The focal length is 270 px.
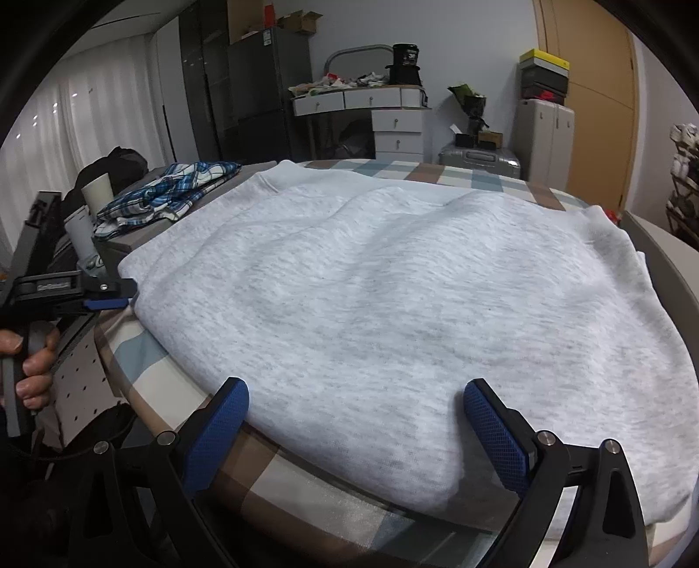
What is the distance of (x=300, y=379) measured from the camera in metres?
0.123

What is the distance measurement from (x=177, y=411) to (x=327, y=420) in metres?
0.106

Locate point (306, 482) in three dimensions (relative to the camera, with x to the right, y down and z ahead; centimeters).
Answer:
(-2.4, 8.6, 10.7)

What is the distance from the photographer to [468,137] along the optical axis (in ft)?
4.303

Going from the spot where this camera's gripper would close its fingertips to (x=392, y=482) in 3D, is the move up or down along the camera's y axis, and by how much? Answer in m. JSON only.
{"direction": "down", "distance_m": 0.036}

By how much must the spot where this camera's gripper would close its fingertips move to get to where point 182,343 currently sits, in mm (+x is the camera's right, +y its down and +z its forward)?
(-116, -10, 20)

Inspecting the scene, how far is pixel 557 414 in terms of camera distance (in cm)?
8.9

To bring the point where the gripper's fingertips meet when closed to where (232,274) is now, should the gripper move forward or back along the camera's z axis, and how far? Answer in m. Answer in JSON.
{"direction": "forward", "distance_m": 0.056}

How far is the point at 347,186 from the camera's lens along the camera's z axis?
0.299 metres

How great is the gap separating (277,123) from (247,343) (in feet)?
7.088

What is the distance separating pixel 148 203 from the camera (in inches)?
11.86

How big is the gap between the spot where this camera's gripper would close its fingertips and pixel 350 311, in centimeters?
3.6

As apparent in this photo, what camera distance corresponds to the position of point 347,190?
292mm

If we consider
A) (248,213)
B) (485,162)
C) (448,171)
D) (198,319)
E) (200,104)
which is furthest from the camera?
(200,104)

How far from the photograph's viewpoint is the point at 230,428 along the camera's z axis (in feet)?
0.288

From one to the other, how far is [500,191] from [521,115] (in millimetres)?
1615

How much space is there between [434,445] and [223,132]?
9.088 ft

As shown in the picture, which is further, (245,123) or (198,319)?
(245,123)

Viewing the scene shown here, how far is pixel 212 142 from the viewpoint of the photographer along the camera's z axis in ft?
6.617

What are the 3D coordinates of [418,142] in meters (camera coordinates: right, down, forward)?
(0.395, -1.040, 1.492)

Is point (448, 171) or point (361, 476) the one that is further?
point (448, 171)

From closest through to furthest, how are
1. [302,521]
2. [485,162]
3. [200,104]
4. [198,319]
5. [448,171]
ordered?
1. [302,521]
2. [198,319]
3. [448,171]
4. [485,162]
5. [200,104]

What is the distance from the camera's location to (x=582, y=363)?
0.330 ft

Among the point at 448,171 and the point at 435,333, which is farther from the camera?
the point at 448,171

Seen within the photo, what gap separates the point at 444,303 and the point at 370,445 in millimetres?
79

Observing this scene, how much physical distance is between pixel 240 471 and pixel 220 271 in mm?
145

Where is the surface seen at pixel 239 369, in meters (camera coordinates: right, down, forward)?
(-0.062, 0.035, 0.129)
